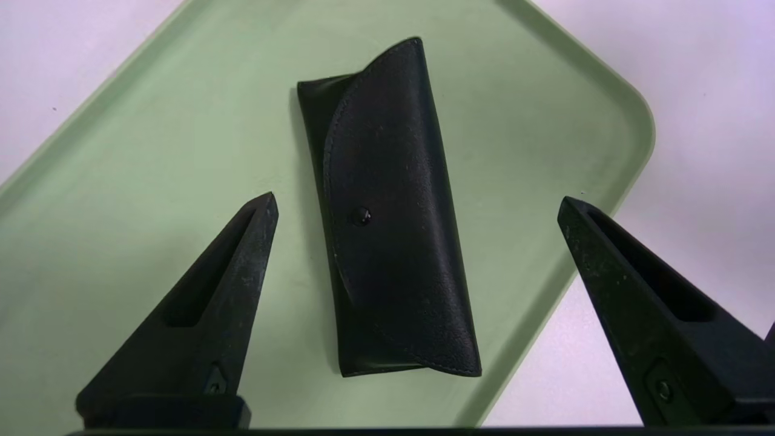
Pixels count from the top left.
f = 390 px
Relative to the camera, the black pouch sits at a depth of 18.7 cm.
To fit around the black pouch, the fingers should spread 6.6 cm.
A ruler laid along the black pouch would read about 15.2 cm.
